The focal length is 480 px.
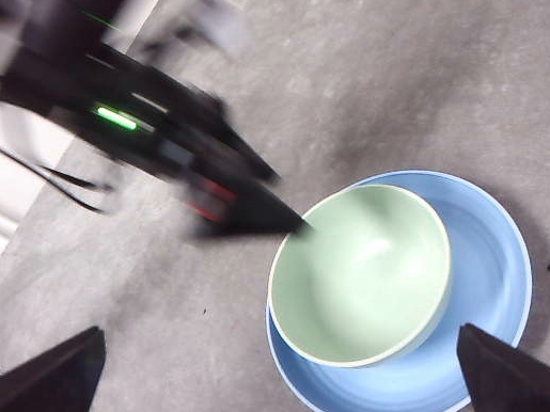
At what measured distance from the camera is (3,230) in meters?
1.402

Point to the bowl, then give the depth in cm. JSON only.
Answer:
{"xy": [363, 274], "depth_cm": 38.6}

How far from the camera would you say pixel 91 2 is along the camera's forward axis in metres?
0.250

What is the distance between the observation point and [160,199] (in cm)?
60.8

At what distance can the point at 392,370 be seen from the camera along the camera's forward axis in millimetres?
335

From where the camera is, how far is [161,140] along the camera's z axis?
11.19 inches

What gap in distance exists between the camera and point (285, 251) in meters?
0.373

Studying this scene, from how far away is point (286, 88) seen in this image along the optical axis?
1.901ft

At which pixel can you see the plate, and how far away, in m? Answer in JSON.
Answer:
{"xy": [491, 291], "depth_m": 0.326}

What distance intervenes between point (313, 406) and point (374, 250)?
0.431ft

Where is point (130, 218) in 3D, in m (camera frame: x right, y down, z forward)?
(-0.186, 0.016, 0.624)

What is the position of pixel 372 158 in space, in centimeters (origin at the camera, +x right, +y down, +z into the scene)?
(9.1, -4.4, 45.0)

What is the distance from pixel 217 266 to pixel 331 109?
0.670 ft

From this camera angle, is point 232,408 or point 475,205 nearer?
point 475,205

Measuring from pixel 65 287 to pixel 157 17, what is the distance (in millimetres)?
541

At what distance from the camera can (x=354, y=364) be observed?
29.7cm

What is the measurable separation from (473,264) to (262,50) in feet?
1.394

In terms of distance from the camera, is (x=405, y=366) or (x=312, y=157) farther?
(x=312, y=157)

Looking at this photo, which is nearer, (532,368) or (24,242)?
(532,368)
